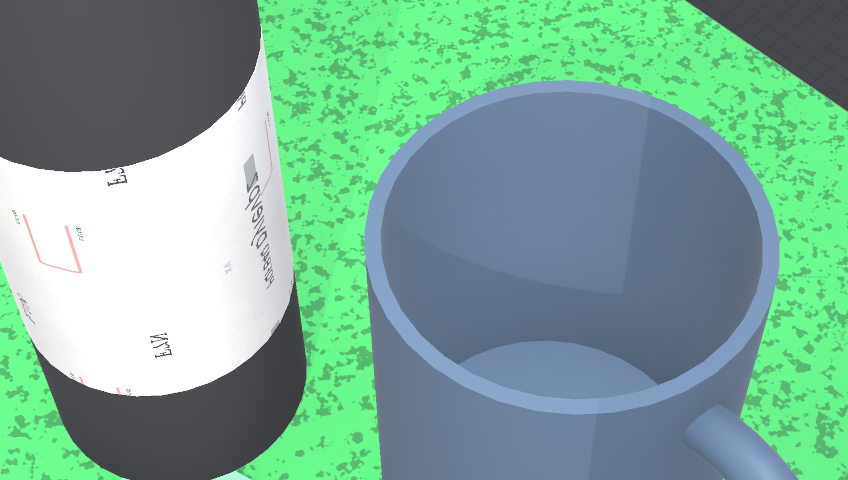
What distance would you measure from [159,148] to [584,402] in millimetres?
85

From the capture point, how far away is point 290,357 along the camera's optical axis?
1.220ft

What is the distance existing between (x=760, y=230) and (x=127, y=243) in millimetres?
116

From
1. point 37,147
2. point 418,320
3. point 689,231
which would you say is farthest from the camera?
point 418,320

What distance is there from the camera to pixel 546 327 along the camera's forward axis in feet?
1.280

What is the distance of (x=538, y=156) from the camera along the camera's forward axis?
33.8 cm

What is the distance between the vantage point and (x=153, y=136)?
0.283 metres

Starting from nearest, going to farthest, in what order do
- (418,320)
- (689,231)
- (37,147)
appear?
(37,147) < (689,231) < (418,320)

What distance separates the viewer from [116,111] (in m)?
0.274

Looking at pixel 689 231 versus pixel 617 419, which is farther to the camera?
pixel 689 231

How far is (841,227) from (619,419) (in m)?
0.160

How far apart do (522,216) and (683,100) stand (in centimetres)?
11.0

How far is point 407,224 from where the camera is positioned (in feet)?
1.074

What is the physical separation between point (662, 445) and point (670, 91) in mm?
173

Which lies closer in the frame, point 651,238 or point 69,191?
point 69,191

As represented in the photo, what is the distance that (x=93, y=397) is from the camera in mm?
351

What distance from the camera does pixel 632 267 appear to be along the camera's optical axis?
362 millimetres

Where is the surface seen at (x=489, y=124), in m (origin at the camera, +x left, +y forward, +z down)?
(-0.013, 0.326, -0.023)

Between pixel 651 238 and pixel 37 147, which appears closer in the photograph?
pixel 37 147

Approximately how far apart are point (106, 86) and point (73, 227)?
39 mm

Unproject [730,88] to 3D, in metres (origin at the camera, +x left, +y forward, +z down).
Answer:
(-0.083, 0.449, -0.041)

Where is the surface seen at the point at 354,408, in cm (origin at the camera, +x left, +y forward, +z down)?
(1.6, 39.1, 4.0)

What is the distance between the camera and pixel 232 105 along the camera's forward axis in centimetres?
29.4
